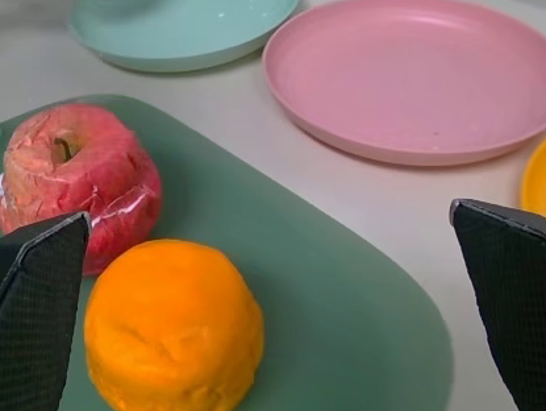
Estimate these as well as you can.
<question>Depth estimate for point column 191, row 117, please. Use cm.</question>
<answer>About 35.2 centimeters.</answer>
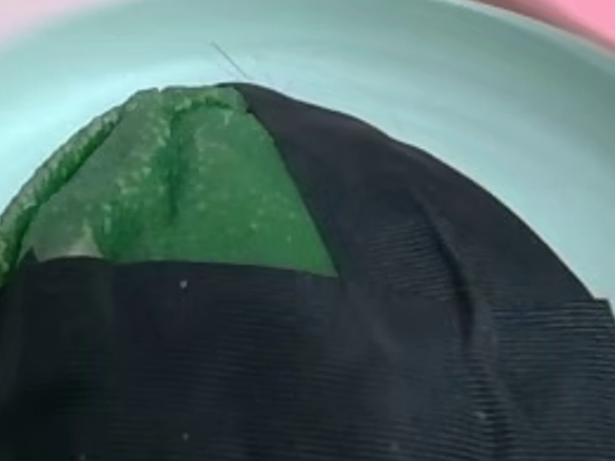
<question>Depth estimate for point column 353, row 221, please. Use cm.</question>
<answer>About 6.9 centimeters.</answer>
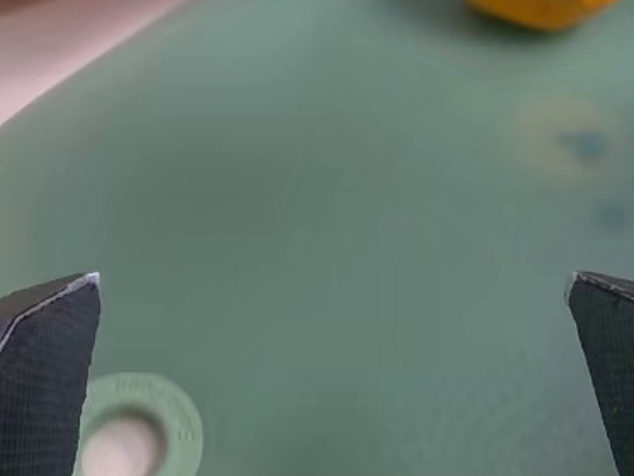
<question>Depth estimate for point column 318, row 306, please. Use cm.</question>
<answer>About 16.7 centimeters.</answer>
